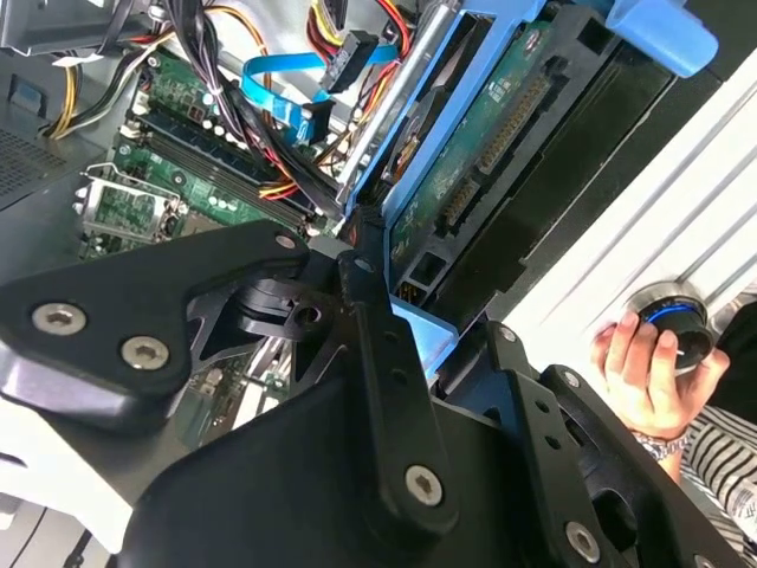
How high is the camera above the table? about 365 mm
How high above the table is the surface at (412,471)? about 323 mm
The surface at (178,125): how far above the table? about 24 mm
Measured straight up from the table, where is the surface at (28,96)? about 0 mm
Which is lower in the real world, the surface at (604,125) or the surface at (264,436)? the surface at (604,125)
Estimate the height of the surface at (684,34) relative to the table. about 267 mm
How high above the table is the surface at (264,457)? about 323 mm
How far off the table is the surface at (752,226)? about 0 mm
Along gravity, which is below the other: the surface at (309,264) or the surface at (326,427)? the surface at (309,264)
